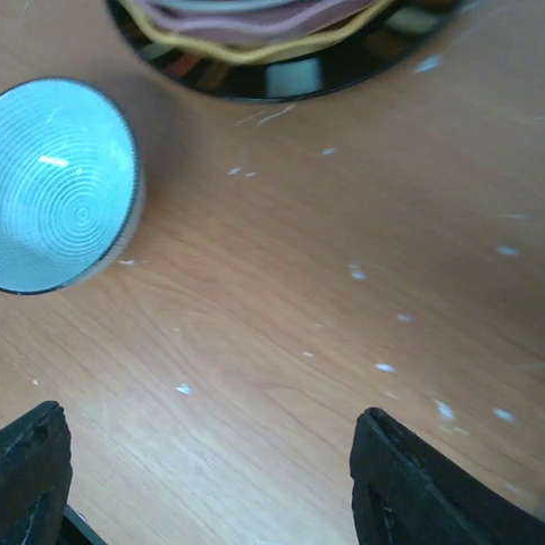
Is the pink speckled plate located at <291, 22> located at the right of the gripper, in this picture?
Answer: yes
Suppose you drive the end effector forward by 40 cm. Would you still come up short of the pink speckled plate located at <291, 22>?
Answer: no
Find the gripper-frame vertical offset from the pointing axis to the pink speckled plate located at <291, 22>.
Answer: Just 8.0 cm up.
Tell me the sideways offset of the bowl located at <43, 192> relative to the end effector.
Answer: From here, 10.2 cm to the left.
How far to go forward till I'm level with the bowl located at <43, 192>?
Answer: Still 18.8 cm.
